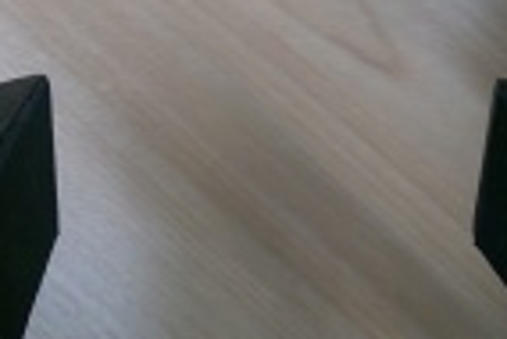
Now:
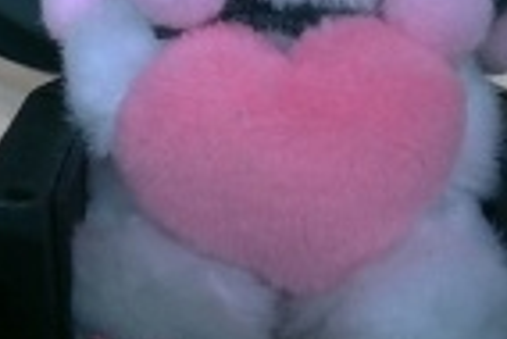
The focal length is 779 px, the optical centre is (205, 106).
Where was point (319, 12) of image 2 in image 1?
moved
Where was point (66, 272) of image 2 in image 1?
on the gripper
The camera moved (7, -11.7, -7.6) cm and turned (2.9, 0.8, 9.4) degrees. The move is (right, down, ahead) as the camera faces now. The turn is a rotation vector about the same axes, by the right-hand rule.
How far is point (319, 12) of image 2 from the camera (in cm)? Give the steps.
In image 1: it moved, so can't triangulate
Estimated depth ≈ 8.3 cm
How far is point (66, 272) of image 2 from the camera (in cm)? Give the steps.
In image 1: it moves with the camera, so can't triangulate
Estimated depth ≈ 8.0 cm
